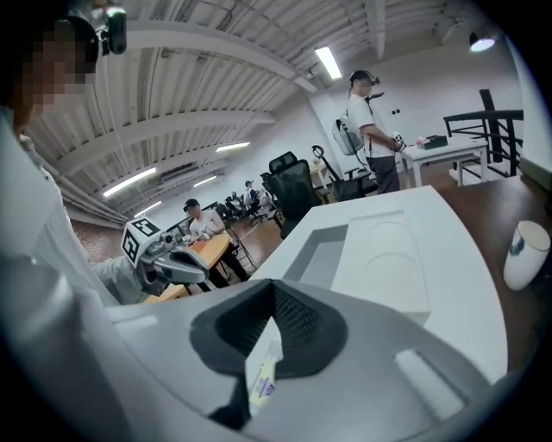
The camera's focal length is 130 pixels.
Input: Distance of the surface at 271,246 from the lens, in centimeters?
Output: 229.1 centimeters
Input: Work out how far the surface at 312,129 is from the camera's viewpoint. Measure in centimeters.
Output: 315.4 centimeters
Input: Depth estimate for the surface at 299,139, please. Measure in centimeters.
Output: 347.8 centimeters
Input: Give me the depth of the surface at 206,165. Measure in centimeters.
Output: 460.4 centimeters
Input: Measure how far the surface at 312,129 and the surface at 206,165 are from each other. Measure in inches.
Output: 159.0 inches
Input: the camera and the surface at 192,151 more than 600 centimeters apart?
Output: No
